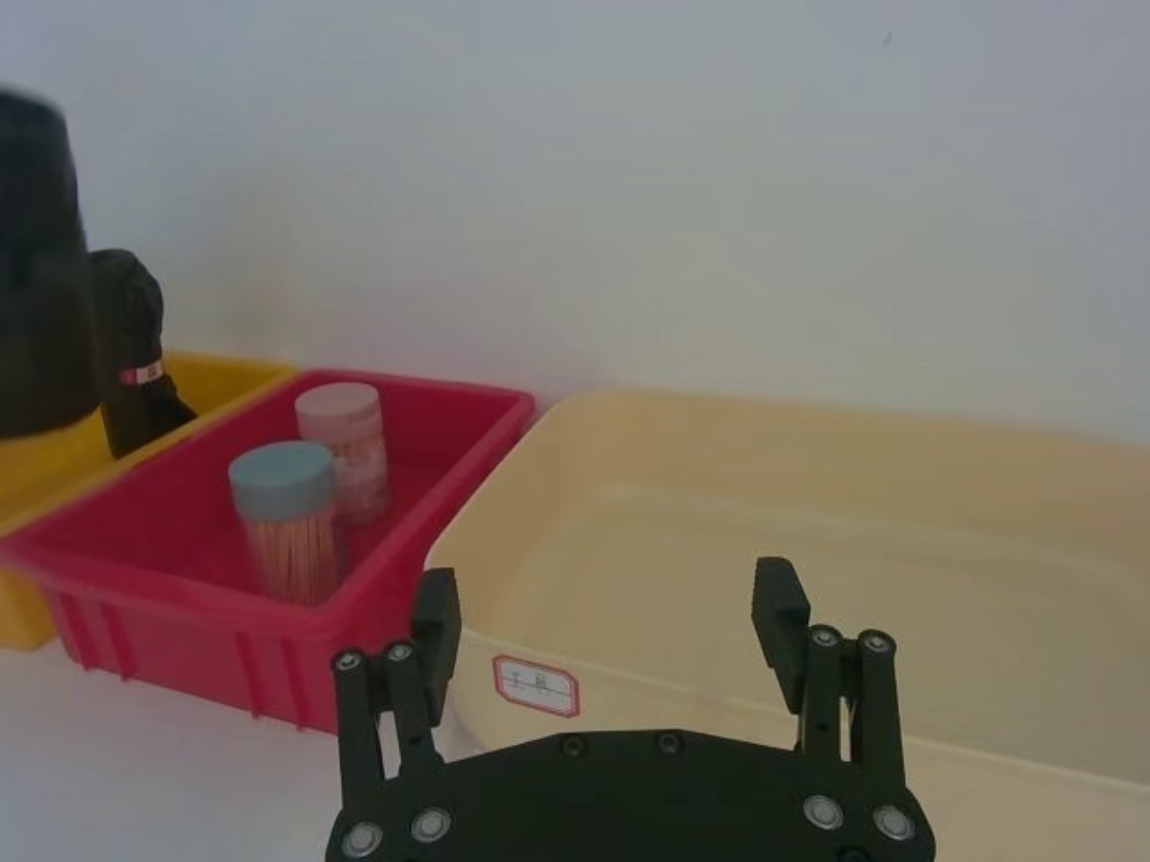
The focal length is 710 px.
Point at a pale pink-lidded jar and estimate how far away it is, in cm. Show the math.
Position in the image: (336, 413)
Edges: (335, 383), (352, 522)
Span in the image = √((352 − 335)² + (522 − 383)²) = 140 px
Real span ≈ 8.7 cm
Distance from the camera = focal length × real span / span in the image = 710 × 8.7 / 140 = 44.1 cm
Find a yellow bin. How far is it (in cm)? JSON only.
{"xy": [49, 467], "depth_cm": 49.9}
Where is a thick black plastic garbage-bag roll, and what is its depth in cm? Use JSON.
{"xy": [49, 390], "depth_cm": 33.7}
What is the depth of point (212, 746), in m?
0.30
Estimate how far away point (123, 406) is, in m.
0.45
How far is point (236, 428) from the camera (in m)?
0.44
